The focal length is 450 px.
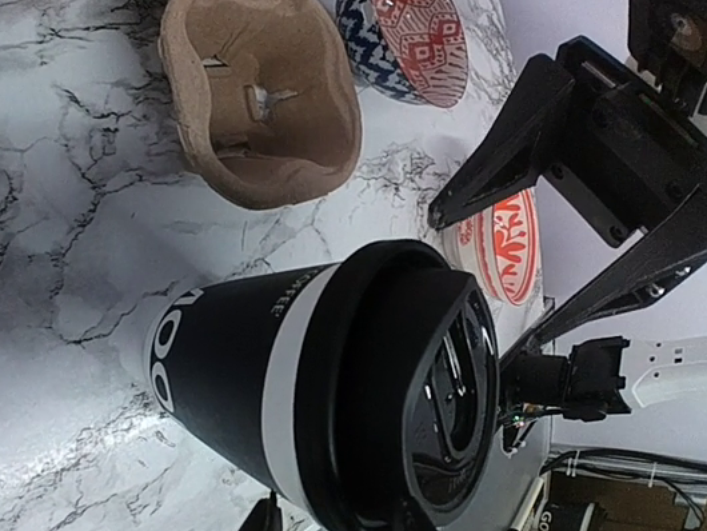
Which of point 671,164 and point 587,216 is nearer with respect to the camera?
point 671,164

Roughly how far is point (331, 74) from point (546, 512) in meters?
0.779

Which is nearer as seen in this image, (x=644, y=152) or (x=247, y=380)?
(x=247, y=380)

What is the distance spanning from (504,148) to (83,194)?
0.160 m

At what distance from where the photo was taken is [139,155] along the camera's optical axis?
0.562 feet

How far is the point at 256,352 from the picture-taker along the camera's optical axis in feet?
0.349

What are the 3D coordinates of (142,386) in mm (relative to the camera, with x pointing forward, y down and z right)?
(169, 50, -88)

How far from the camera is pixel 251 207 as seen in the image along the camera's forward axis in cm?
16.6

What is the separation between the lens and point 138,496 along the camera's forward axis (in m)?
0.162

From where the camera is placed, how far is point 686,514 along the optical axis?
53.8cm

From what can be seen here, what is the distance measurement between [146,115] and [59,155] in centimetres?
4.4

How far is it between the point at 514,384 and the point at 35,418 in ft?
1.563

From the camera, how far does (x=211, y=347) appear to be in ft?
0.405

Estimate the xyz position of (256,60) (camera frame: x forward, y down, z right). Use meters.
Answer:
(0.218, -0.109, -0.050)

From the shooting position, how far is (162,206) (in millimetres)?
180

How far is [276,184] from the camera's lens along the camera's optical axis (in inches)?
6.94

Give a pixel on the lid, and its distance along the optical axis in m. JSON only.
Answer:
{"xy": [432, 396], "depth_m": 0.104}
